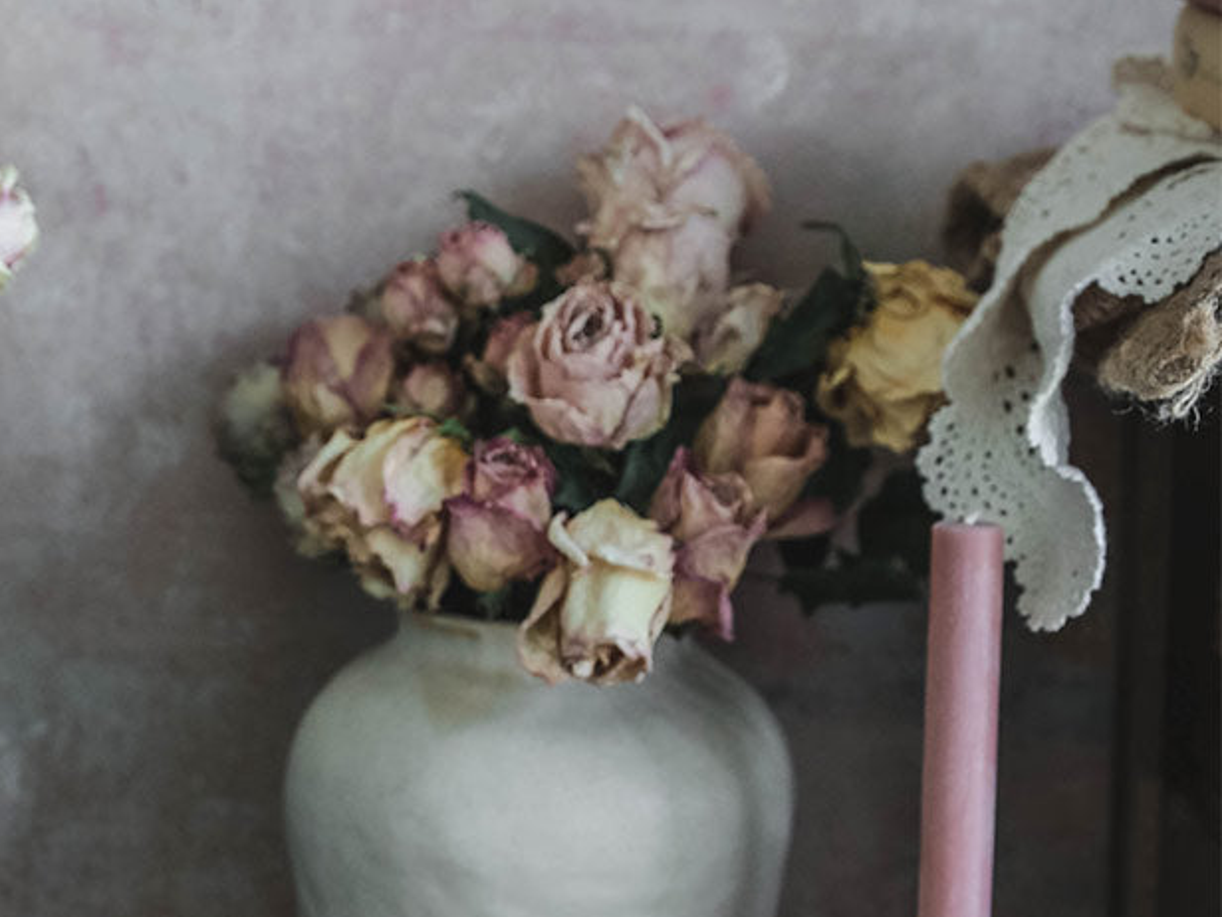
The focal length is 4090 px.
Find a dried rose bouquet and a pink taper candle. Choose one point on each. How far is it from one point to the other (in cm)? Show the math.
Dried rose bouquet: at (606, 415), depth ≈ 132.9 cm
Pink taper candle: at (959, 868), depth ≈ 129.4 cm
Difference in the image plane ≈ 18.3 cm
Depth difference = 132.9 - 129.4 = 3.5 cm
Total distance = sqrt(difference in the image plane^2 + depth difference^2) = sqrt(18.3^2 + 3.5^2) = 18.6 cm
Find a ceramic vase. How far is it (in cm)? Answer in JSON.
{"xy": [536, 910], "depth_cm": 136.1}
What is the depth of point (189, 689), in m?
1.492
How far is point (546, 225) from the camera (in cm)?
145.5
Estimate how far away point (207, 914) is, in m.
1.518
